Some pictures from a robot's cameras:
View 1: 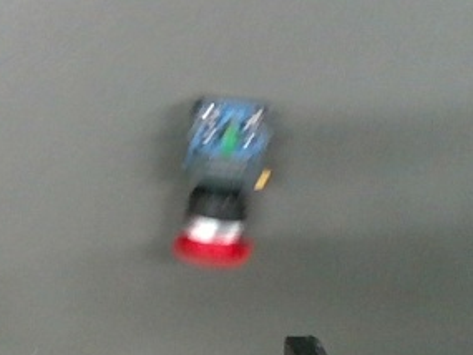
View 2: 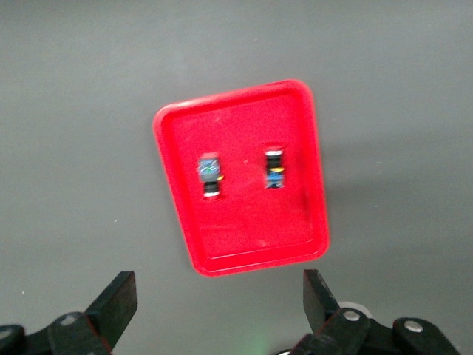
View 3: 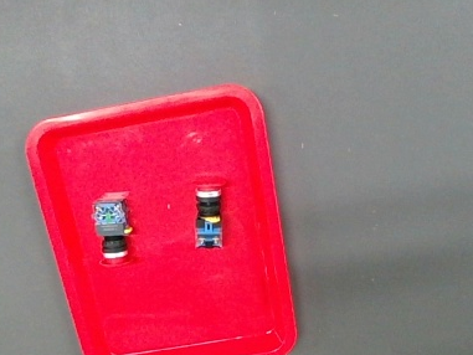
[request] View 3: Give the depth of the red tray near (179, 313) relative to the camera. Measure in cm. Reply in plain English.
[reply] Looking through the camera, the red tray near (179, 313) is about 59 cm away.
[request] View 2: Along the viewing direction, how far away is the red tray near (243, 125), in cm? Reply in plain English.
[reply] From where the picture was taken, the red tray near (243, 125) is about 50 cm away.
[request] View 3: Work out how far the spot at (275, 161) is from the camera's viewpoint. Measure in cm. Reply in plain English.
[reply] Seen from the camera, the spot at (275, 161) lies at a depth of 57 cm.
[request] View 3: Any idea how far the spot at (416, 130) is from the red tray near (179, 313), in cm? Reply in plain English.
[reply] Measured point to point, the spot at (416, 130) and the red tray near (179, 313) are 36 cm apart.
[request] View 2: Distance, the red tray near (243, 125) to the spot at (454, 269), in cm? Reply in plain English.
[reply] distance from the red tray near (243, 125) to the spot at (454, 269) is roughly 52 cm
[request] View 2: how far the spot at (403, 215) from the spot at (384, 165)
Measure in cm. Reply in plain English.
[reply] A straight line from the spot at (403, 215) to the spot at (384, 165) would be 11 cm long.
